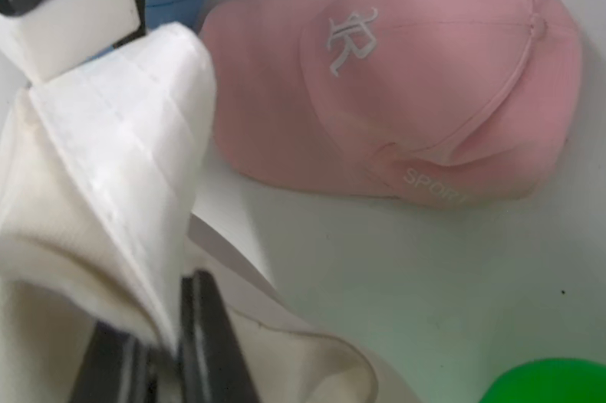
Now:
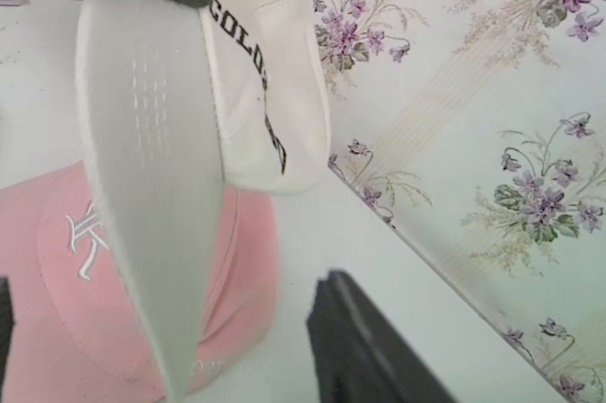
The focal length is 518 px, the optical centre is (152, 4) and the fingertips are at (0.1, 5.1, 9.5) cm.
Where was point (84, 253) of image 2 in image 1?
[337, 52]
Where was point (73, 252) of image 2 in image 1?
[328, 49]
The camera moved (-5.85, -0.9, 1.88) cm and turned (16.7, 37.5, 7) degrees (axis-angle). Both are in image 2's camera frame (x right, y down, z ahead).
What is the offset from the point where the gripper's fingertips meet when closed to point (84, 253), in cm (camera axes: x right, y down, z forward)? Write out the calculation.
Same point in image 1: (337, 52)
Lens distortion: small
Without the rotation = (337, 52) rotated by (-16.7, -37.5, -7) degrees = (-1, 214)
Disparity in x = -1 - 84 = -85 px
Pixels from centre = -1 - 152 = -153 px
Depth = (focal length · move right - pixels from centre · move ahead) / disparity = (518 · (-5.85) - (-153) · 1.88) / (-85) = (-3030.3 - (-287.64)) / (-85) = -2742.66 / (-85) = 32.3 cm
Right of the camera ≈ -4.2 cm
Down from the camera ≈ 14.5 cm
From the fingertips = (right, down, depth) - fingertips = (-4.2, 14.5, 32.3) - (0.1, 5.1, 9.5) = (-4.3, 9.4, 22.8) cm
Would the fingertips close on that exact spot? no
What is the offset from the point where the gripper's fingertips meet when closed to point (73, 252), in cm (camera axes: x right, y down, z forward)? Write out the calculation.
Same point in image 1: (328, 49)
Lens distortion: small
Without the rotation = (328, 49) rotated by (-16.7, -37.5, -7) degrees = (-10, 213)
Disparity in x = -10 - 73 = -83 px
Pixels from centre = -10 - 152 = -162 px
Depth = (focal length · move right - pixels from centre · move ahead) / disparity = (518 · (-5.85) - (-162) · 1.88) / (-83) = (-3030.3 - (-304.56)) / (-83) = -2725.74 / (-83) = 32.8 cm
Right of the camera ≈ -5.0 cm
Down from the camera ≈ 14.7 cm
From the fingertips = (right, down, depth) - fingertips = (-5.0, 14.7, 32.8) - (0.1, 5.1, 9.5) = (-5.1, 9.6, 23.3) cm
Would the fingertips close on that exact spot? no
